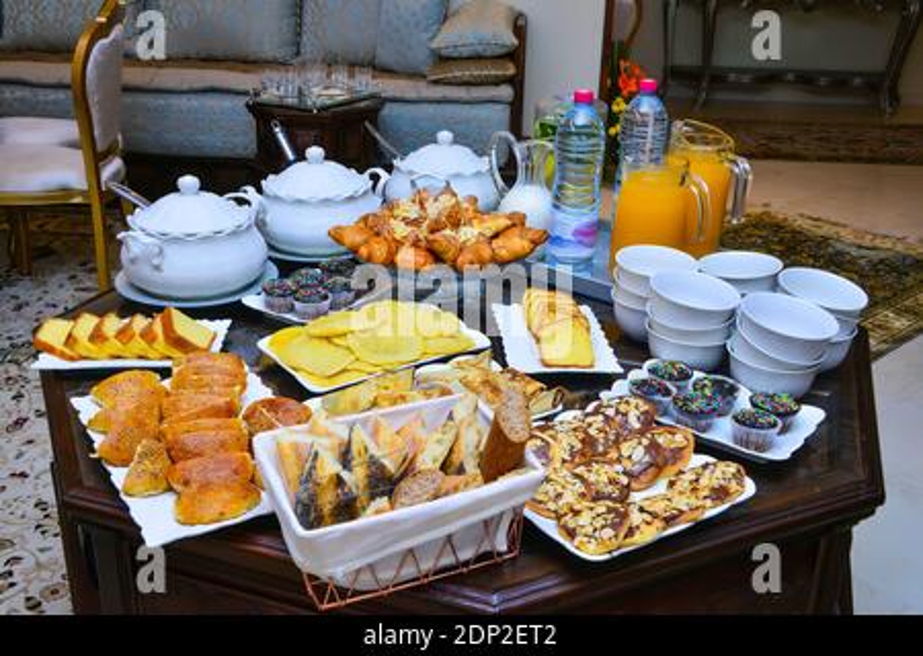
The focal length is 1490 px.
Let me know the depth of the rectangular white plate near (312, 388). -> Roughly 2.226 metres
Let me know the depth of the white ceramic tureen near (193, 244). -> Roughly 2.473 metres
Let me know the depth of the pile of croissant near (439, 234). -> Roughly 2.534 metres
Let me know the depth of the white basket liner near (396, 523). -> Roughly 1.768 metres
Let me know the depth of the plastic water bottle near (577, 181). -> Roughly 2.766 metres
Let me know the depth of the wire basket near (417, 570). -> Roughly 1.843 metres
